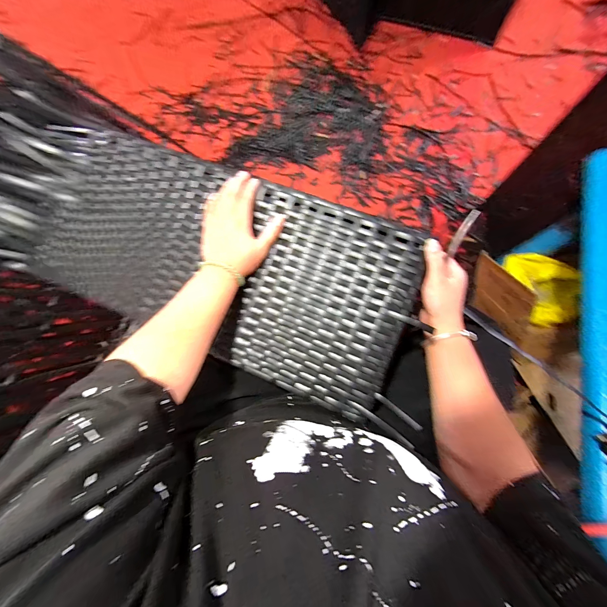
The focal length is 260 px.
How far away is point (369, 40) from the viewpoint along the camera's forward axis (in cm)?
143.1

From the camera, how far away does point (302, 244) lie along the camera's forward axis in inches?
15.84

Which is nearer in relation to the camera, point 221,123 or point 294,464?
point 294,464

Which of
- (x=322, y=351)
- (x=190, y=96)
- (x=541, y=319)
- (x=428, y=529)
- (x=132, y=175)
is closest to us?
(x=428, y=529)

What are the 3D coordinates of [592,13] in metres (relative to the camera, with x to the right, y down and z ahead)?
(1.637, -1.647, 1.466)

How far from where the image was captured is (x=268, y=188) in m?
0.413

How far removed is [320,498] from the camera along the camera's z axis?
7.83 inches

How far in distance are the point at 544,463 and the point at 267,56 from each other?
85.10 inches

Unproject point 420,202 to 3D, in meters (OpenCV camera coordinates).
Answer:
(0.501, -0.432, 1.103)

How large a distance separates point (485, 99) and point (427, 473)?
1.755 metres

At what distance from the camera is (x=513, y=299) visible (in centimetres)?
70.8

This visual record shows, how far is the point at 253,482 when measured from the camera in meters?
0.200

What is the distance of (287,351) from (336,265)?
0.493ft

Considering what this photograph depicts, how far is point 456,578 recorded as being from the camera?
18.1 centimetres

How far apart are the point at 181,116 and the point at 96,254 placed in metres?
1.267

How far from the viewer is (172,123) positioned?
4.292 ft

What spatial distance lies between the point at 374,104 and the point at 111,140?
51.60 inches

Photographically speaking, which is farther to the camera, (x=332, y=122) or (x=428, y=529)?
(x=332, y=122)

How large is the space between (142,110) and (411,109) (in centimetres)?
139.2

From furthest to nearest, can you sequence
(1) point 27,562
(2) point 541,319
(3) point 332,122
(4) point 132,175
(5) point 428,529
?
(3) point 332,122 > (2) point 541,319 > (4) point 132,175 > (5) point 428,529 > (1) point 27,562

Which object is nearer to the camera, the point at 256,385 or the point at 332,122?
the point at 256,385

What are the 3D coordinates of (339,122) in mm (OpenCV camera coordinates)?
(179, -914, 1305)

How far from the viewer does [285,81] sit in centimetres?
134.1
